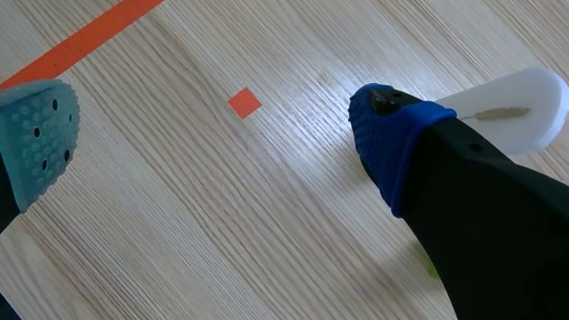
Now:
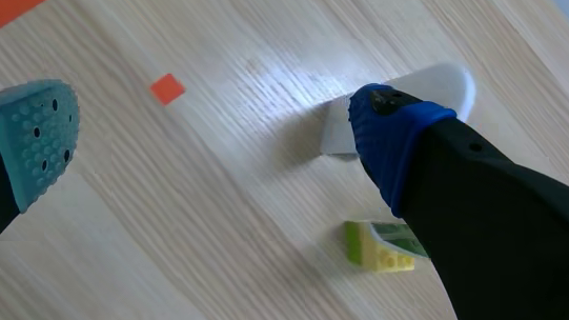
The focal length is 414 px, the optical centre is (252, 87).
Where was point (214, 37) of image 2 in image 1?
[286, 52]
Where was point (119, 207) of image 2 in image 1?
[202, 217]
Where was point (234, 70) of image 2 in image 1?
[307, 83]
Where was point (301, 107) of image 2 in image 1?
hidden
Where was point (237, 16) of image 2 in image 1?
[308, 32]
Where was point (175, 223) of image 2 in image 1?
[255, 233]
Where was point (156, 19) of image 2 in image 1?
[232, 37]
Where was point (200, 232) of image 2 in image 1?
[279, 242]
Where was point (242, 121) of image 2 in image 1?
[317, 134]
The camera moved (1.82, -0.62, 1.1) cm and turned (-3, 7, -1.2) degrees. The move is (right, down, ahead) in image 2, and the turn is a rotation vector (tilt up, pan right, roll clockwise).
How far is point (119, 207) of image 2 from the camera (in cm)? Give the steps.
In image 1: (202, 217)
Lens distortion: small
Corrected for the turn = (202, 217) rotated by (3, -7, 1.2) degrees = (148, 195)
Parallax in x = 148 - 119 = 29 px
Pixels from centre = 148 - 252 = -104 px
Depth = (focal length * move right - pixels from centre * move ahead) / parallax = (414 * 1.82 - (-104) * 1.1) / 29 = (753.48 - (-114.4)) / 29 = 867.88 / 29 = 29.9 cm
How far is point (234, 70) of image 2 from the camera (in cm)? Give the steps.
In image 1: (307, 83)
Lens distortion: small
Corrected for the turn = (307, 83) rotated by (3, -7, 1.2) degrees = (256, 62)
Parallax in x = 256 - 234 = 22 px
Pixels from centre = 256 - 252 = 4 px
Depth = (focal length * move right - pixels from centre * move ahead) / parallax = (414 * 1.82 - 4 * 1.1) / 22 = (753.48 - 4.4) / 22 = 749.08 / 22 = 34.0 cm
